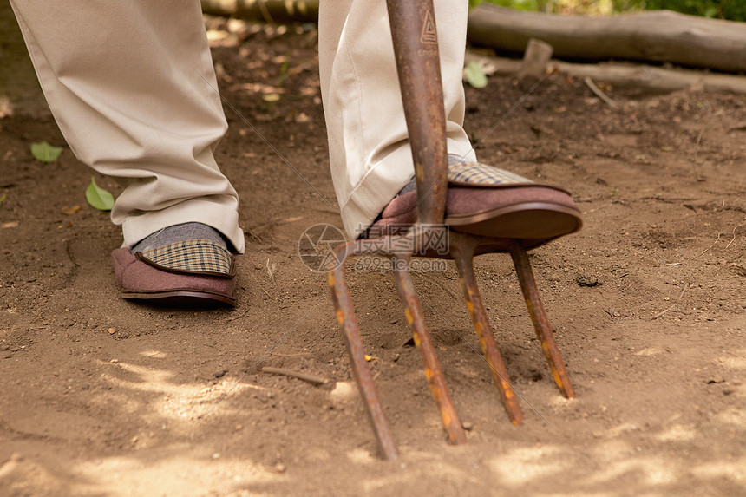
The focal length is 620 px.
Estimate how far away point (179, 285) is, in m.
1.646
